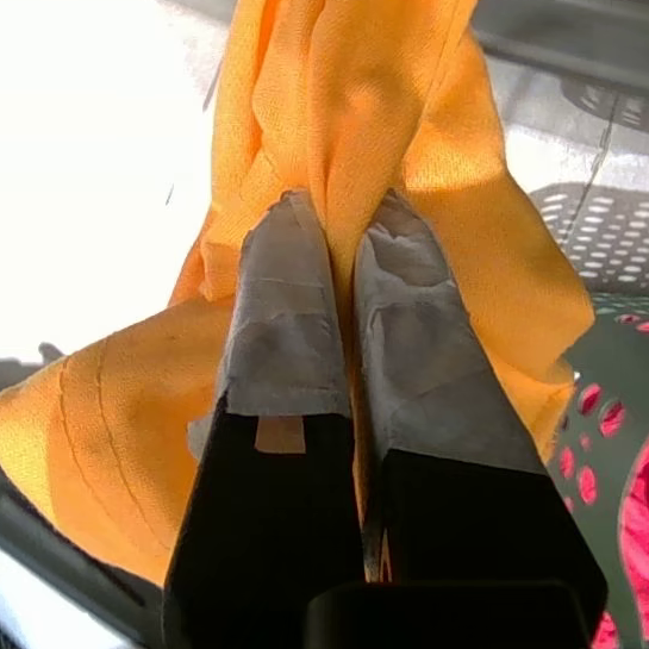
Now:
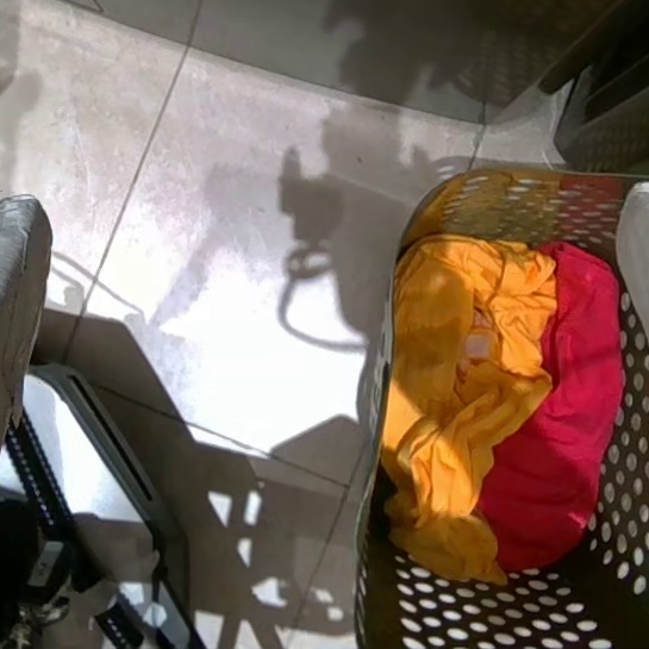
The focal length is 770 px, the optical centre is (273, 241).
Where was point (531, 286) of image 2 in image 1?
out of view
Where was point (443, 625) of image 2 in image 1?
out of view
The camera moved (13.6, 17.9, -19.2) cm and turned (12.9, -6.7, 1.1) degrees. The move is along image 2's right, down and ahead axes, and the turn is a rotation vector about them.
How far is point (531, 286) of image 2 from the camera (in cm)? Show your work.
Same point in image 1: out of view, so can't triangulate
Depth by eye ≈ 74.1 cm
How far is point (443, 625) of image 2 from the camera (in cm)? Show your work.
Same point in image 1: out of view, so can't triangulate
Depth by eye ≈ 63.3 cm
